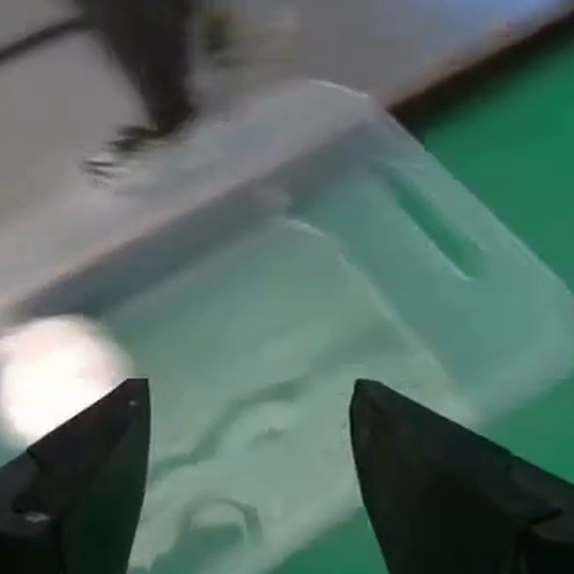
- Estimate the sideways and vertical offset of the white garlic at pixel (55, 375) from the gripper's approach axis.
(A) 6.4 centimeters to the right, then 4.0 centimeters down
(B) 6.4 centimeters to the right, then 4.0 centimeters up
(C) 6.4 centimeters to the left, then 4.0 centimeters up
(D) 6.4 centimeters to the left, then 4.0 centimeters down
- D
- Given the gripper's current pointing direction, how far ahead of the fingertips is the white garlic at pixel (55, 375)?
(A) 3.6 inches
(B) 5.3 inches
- A
